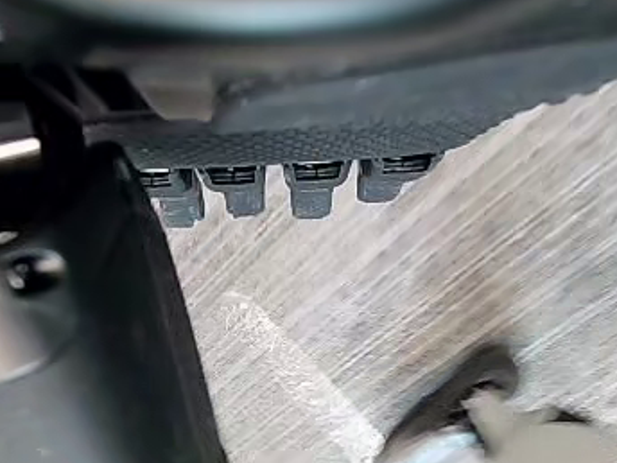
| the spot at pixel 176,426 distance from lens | 5.9 centimeters |
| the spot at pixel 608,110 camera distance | 54.7 centimeters |
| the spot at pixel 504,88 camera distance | 6.2 centimeters |
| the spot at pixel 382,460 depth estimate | 63.5 centimeters |
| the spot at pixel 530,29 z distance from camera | 5.3 centimeters |
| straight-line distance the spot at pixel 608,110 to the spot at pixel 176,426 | 58.2 centimeters |
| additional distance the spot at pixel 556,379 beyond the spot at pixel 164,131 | 52.6 centimeters |
